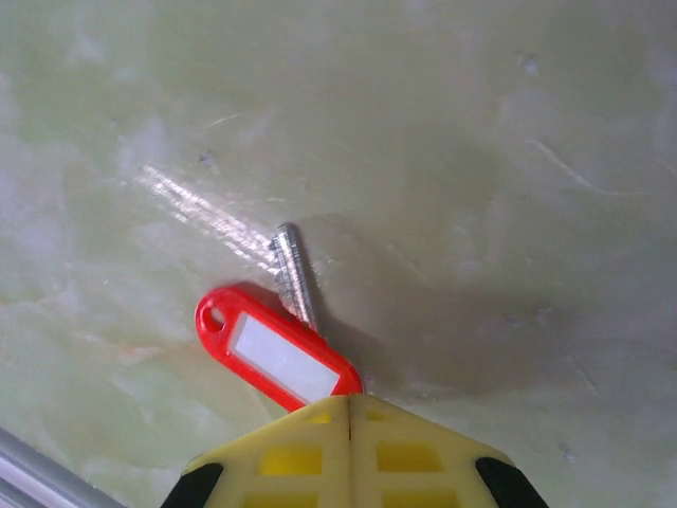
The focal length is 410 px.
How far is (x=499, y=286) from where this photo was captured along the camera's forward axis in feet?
0.312

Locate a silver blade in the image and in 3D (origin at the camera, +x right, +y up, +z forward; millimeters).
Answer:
[295,273], at (-11, -5, 103)

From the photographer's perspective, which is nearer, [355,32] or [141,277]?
[355,32]

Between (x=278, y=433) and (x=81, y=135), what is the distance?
8.8 cm

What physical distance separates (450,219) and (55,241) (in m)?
0.106

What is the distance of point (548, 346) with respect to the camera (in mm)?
97

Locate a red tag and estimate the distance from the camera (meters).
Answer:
(277, 357), 0.105 meters

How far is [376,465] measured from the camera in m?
0.064

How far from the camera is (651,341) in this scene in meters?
0.092

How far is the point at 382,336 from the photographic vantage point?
0.104m

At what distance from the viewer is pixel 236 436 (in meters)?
0.120

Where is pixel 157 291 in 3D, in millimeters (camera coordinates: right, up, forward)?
(-50, -10, 112)

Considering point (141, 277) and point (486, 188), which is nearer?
point (486, 188)

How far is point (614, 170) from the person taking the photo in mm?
85

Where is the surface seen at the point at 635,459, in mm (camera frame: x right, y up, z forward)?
(72, -51, 101)

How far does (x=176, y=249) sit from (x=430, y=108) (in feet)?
0.235

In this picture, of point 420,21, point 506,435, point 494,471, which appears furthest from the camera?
point 506,435

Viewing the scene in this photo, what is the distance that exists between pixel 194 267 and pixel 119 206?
2.5cm

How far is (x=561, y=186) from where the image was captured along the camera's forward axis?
0.286 ft
